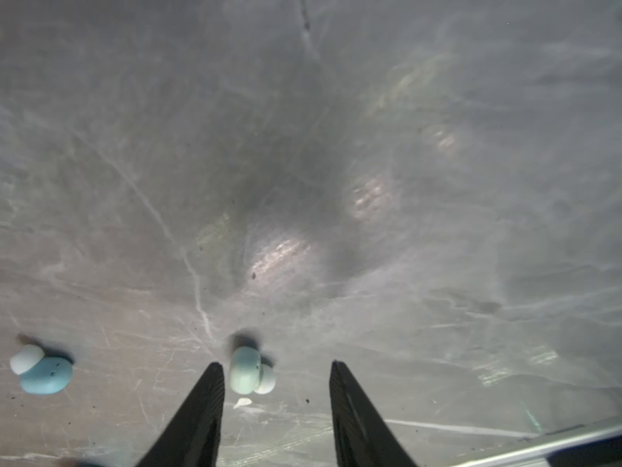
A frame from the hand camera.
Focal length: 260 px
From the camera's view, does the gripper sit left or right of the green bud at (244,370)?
right
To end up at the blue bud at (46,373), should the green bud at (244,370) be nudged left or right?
left
